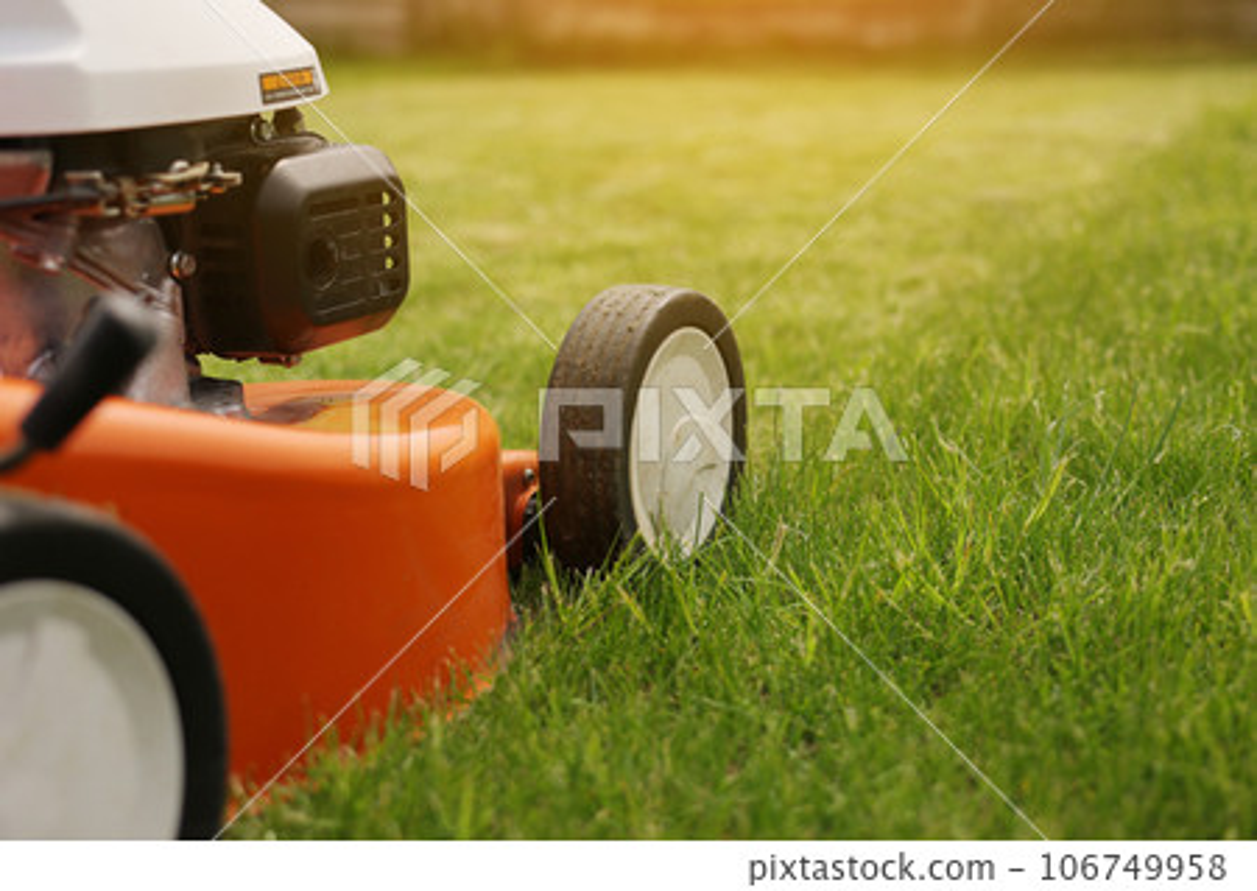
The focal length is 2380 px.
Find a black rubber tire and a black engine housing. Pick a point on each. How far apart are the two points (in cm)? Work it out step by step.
Black rubber tire: at (618, 367), depth ≈ 160.2 cm
Black engine housing: at (294, 249), depth ≈ 149.8 cm
Gap across the image ≈ 21.6 cm
Depth gap = 160.2 - 149.8 = 10.4 cm
Total distance = √(gap across the image² + depth gap²) = √(21.6² + 10.4²) = 24.0 cm
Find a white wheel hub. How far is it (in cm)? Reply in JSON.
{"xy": [682, 442], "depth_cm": 169.8}
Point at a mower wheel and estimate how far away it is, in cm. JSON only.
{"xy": [641, 425], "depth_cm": 164.5}
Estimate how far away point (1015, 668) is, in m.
1.516
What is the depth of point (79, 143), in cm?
142.4
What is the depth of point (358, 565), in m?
1.437
